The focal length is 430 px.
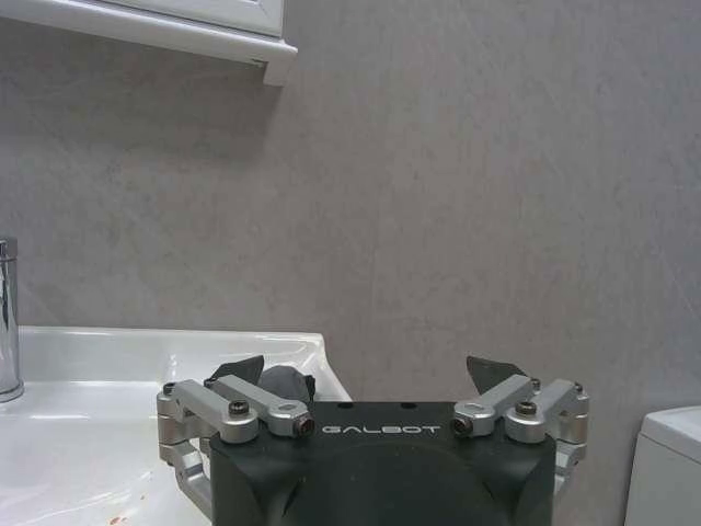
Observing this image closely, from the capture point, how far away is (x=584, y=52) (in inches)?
29.75

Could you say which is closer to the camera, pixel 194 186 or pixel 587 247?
pixel 194 186

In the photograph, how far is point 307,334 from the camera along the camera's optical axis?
658 millimetres

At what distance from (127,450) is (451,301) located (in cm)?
52.2

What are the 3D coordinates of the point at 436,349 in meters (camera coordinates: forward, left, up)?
(0.739, -0.157, -0.143)

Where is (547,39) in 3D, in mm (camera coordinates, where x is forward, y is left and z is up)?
(733, -348, 392)

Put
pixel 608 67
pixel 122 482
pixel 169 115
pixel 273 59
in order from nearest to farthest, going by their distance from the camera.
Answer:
pixel 122 482, pixel 273 59, pixel 169 115, pixel 608 67

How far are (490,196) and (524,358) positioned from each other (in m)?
0.307

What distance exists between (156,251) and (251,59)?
0.952 ft

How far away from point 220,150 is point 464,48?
428 millimetres

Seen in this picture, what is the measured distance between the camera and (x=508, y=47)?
71.6cm

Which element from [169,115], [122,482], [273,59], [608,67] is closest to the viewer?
[122,482]

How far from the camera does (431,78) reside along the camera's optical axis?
0.685 meters

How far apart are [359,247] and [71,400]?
17.25 inches

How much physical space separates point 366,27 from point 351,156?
0.195m

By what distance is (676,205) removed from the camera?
2.780 ft

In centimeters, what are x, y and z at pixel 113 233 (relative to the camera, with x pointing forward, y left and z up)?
(58.4, 31.9, 4.4)

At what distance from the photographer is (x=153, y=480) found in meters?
0.475

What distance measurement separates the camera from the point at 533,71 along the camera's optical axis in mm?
733

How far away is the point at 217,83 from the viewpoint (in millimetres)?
600

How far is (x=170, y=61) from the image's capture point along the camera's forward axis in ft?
1.904

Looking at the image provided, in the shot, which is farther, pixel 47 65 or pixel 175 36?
pixel 47 65
